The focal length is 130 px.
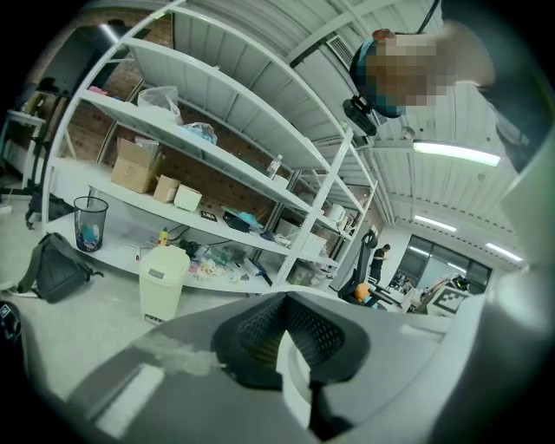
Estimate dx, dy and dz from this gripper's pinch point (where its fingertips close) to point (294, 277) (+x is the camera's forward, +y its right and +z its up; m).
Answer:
(1.289, 0.134, -0.540)

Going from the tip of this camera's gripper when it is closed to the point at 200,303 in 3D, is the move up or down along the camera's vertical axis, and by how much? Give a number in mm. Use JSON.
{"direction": "down", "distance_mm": 529}

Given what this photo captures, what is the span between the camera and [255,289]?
102.1cm

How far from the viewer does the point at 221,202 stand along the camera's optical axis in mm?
1285

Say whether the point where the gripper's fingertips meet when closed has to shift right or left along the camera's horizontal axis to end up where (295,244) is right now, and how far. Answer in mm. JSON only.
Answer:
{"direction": "right", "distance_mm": 110}

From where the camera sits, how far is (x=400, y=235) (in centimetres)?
389.4

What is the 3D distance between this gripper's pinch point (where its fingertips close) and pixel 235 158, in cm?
75.6

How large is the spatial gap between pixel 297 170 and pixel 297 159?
0.364m

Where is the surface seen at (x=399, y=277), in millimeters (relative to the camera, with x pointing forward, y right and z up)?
(3515, 4146, -1846)

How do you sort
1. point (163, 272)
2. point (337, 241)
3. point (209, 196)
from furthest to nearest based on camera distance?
point (337, 241) > point (209, 196) > point (163, 272)

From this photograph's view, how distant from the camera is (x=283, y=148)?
1120 millimetres

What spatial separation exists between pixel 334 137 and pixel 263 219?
123.0 centimetres

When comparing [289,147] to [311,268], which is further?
[311,268]

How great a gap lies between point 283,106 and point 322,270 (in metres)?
1.876

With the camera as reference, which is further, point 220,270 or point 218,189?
point 218,189

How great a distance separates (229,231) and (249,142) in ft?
3.231

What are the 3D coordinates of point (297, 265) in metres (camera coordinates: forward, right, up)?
(1.433, 0.172, -0.462)

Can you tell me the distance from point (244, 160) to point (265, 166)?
733mm

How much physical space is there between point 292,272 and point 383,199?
3.172 m

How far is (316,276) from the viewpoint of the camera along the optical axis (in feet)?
4.874

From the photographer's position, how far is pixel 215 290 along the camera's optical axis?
0.975m

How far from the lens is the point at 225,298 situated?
96.0 cm

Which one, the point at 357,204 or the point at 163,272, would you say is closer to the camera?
the point at 163,272

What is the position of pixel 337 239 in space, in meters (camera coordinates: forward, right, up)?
(2.631, 1.181, -0.315)

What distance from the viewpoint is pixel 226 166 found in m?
0.899

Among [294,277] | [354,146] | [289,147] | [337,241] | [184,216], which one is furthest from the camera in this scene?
[337,241]

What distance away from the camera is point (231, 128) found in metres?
1.046
